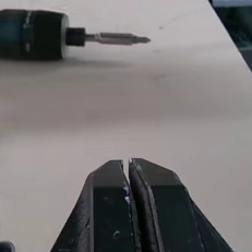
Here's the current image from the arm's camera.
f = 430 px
1. How far off is the spot at pixel (83, 231) from whoever took this picture? A rough figure will do.
Approximately 0.07 m.
2. How far back from the lens is the spot at pixel (81, 210)? A rough figure will do.
Approximately 0.08 m.
3. How far away does the spot at pixel (191, 63) sit from the point where this was shot? A rough figure will do.
Approximately 0.36 m.
4. Quick one: depth of the spot at pixel (205, 61)? A rough figure will do.
Approximately 0.36 m.
5. From the spot at pixel (205, 61), how far is the spot at pixel (138, 239)? A rough figure will do.
Approximately 0.31 m.
6. What depth would a depth sensor at the camera report for the spot at pixel (117, 72)? A rough figure will do.
Approximately 0.34 m.
7. From this vantage point, how far off is the spot at pixel (138, 239)? A rough figure will do.
Approximately 0.07 m.
8. What depth would a depth sensor at the camera report for the spot at pixel (21, 40)? A rough figure will do.
Approximately 0.33 m.
